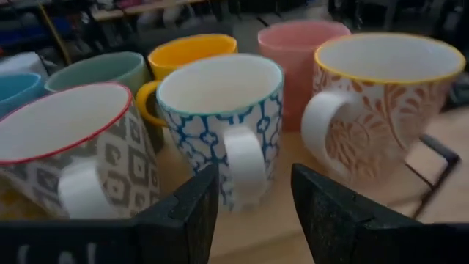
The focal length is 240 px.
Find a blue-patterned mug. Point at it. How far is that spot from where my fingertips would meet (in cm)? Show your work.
Where the fingertips would meet: pixel (258, 175), depth ≈ 11.0 cm
Blue-patterned mug: pixel (218, 96), depth ≈ 18.0 cm
Forward = object depth − fingertip depth = 18.0 − 11.0 = 7.0 cm
Right of the fingertips ≈ -2.3 cm
Down from the fingertips ≈ -4.8 cm
Total distance = √(forward² + right² + down²) = √(7.0² + (-2.3)² + (-4.8)²) = 8.8 cm
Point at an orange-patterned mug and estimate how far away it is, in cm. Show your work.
Position in the image: (386, 73)
Edges: (329, 168), (403, 34)
Size in the image = √((403 − 329)² + (168 − 34)²) = 153 px
Physical size ≈ 11.2 cm
Distance = focal length × physical size / size in the image = 240 × 11.2 / 153 = 17.6 cm
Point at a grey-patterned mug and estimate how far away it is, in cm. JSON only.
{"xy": [77, 155], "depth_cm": 12.2}
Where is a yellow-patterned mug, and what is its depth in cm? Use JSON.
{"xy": [189, 48], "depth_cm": 25.9}
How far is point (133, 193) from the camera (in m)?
0.163
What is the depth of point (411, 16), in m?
3.259
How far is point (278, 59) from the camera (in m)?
0.212
